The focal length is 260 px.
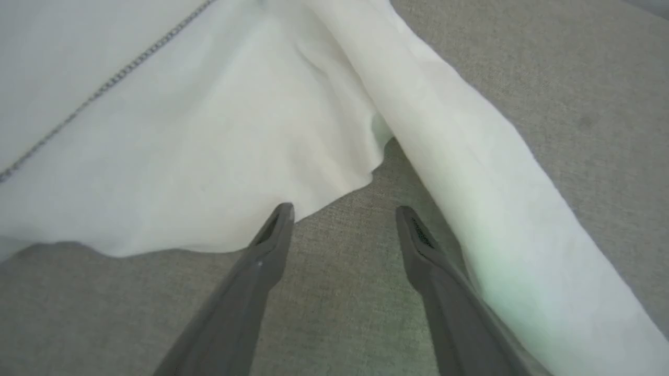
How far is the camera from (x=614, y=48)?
0.136 m

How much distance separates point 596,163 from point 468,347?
0.418 ft

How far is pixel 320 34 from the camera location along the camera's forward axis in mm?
113

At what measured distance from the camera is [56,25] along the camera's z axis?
10.8 cm

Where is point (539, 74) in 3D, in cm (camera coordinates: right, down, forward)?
(10.5, -5.7, 12.8)

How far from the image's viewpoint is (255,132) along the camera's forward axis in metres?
0.110

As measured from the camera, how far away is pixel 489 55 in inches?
5.12

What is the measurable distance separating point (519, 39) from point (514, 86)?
27 millimetres

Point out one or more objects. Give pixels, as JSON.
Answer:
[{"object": "body hem", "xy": [209, 172]}, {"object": "sleeve", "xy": [470, 172]}]

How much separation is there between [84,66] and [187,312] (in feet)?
0.388

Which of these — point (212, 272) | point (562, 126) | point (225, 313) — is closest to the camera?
point (225, 313)

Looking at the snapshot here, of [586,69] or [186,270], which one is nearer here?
[186,270]

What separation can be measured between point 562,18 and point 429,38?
0.081m

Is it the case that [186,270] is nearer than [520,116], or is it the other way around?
[186,270]

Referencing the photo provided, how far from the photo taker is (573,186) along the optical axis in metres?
0.121

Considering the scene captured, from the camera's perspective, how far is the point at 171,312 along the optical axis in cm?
10.1

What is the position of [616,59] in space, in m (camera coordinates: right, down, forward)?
(0.157, -0.071, 0.134)

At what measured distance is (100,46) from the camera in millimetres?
112
